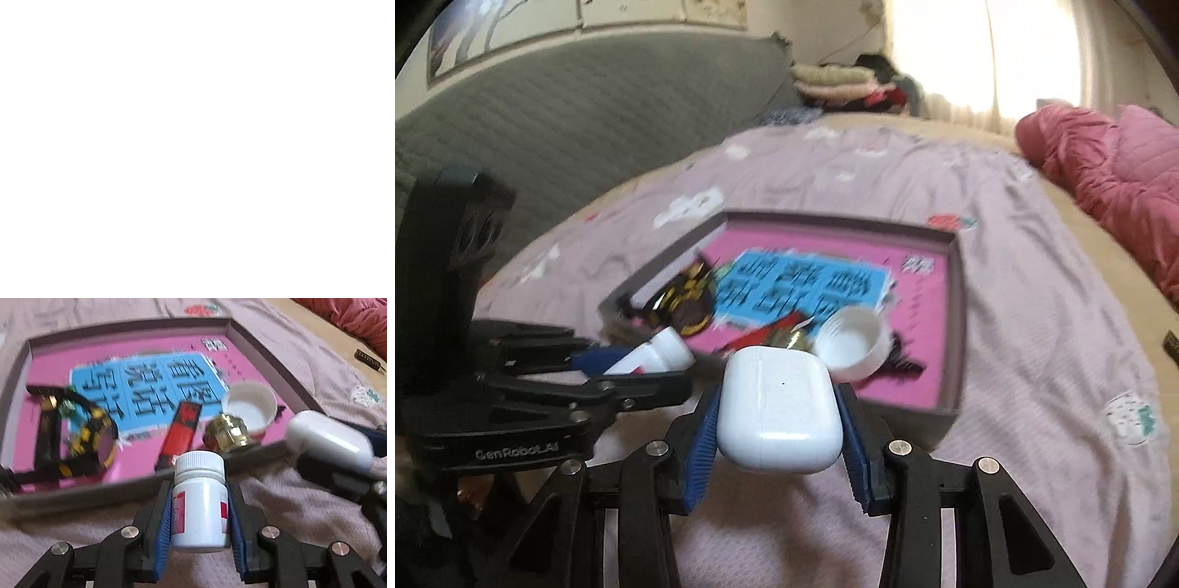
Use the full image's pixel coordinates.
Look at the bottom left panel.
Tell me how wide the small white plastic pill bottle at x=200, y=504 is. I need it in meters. 0.025 meters
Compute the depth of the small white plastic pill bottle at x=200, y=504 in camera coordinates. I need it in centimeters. 9.5 centimeters
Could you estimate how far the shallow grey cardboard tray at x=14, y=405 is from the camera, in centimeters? 17.9 centimeters
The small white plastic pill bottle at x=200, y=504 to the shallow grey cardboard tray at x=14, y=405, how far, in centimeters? 21.3 centimeters
